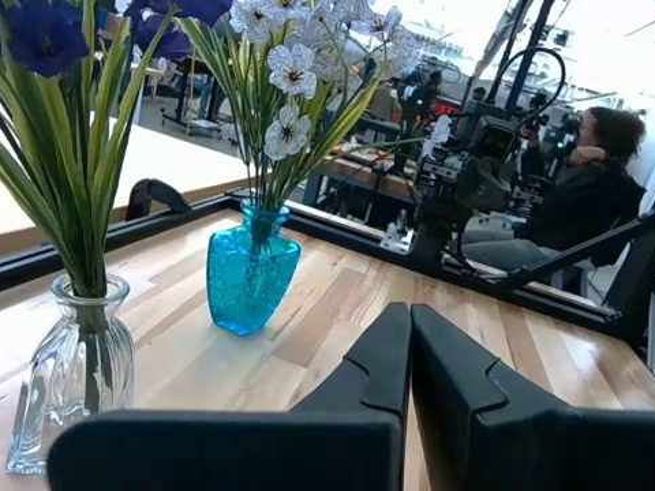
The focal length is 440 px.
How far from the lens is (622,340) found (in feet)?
2.271

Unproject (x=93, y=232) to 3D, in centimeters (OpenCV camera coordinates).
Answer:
(-11.2, -0.6, 22.4)

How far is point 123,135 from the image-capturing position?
0.704 feet

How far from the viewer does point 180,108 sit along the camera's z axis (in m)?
5.115

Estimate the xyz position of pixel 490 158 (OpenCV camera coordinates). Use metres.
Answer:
(0.219, -0.116, 0.572)

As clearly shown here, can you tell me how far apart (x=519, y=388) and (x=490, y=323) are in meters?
0.607

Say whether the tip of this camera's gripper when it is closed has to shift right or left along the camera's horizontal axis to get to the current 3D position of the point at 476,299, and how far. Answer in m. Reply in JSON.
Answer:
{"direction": "right", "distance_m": 0.225}

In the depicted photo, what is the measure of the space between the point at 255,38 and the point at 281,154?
0.284 ft

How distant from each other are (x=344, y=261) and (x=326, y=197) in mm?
1320

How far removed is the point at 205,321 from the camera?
0.456m

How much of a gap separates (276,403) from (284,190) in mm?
182

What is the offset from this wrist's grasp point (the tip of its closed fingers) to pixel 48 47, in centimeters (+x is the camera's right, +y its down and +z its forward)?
(-11.5, -8.7, 5.1)

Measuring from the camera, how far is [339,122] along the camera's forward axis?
35.1cm

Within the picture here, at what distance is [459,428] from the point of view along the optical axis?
0.064 meters

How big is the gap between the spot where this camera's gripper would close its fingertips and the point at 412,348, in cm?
2.6

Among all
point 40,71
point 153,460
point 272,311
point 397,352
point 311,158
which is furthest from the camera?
point 272,311

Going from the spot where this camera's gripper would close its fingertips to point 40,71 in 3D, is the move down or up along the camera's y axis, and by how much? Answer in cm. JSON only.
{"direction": "up", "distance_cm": 7.9}

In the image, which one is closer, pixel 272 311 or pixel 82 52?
pixel 82 52

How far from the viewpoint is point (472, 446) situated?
59 mm

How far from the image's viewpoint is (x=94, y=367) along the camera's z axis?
25.7 cm

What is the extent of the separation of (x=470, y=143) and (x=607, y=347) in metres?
0.395

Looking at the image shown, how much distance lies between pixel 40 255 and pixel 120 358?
262 millimetres

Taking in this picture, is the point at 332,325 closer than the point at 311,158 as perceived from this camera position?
No

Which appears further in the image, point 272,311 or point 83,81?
point 272,311

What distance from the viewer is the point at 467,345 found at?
0.254 feet

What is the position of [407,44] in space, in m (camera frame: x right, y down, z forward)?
(0.058, -0.145, 0.314)

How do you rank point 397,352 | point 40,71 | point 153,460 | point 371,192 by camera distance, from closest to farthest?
point 153,460 → point 397,352 → point 40,71 → point 371,192
